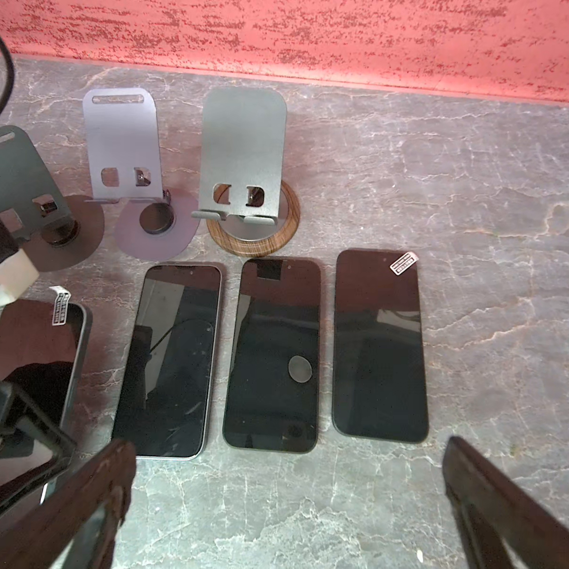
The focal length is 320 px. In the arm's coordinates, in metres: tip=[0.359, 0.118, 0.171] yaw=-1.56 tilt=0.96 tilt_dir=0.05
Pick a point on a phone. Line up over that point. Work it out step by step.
Phone: at (165, 394)
Where the gripper would land: (290, 459)
Gap right in the picture ≈ -0.097 m
Gap up in the picture ≈ 0.043 m
Picture right, in the arm's axes = (cos(yaw), sin(yaw)) = (cos(-1.56), sin(-1.56)) = (0.011, -1.000)
Picture up, in the arm's axes = (-sin(yaw), cos(yaw)) = (1.000, 0.011)
Move = gap right × picture right + gap up × picture up = -0.097 × (0.011, -1.000) + 0.043 × (1.000, 0.011) = (0.042, 0.097) m
Goal = tip + move = (0.359, 0.118) + (0.042, 0.097) = (0.401, 0.215) m
Length of the move = √(0.042² + 0.097²) = 0.106 m
Lined up before moving (within 0.02 m)? 0.106 ≥ 0.02, so no
